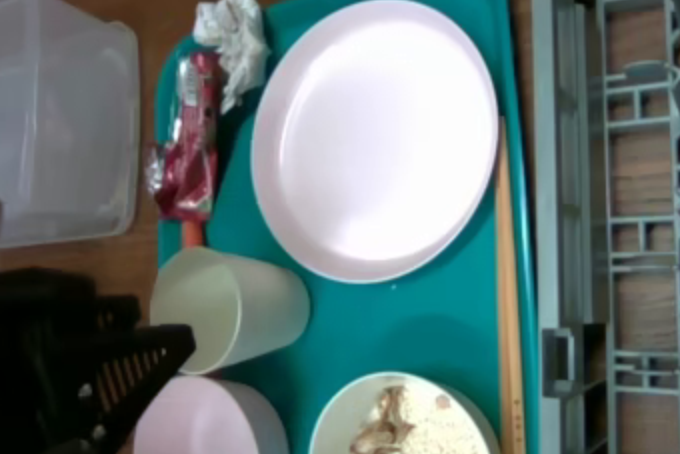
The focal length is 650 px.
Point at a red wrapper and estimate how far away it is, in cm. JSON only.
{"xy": [185, 165], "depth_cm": 50.2}
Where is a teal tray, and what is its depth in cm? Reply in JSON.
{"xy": [417, 323], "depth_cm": 42.3}
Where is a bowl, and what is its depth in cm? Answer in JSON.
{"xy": [211, 445], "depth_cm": 49.6}
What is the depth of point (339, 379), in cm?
44.9
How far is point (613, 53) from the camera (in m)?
0.366
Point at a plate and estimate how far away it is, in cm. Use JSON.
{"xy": [377, 121], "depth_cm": 44.4}
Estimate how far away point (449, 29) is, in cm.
40.2
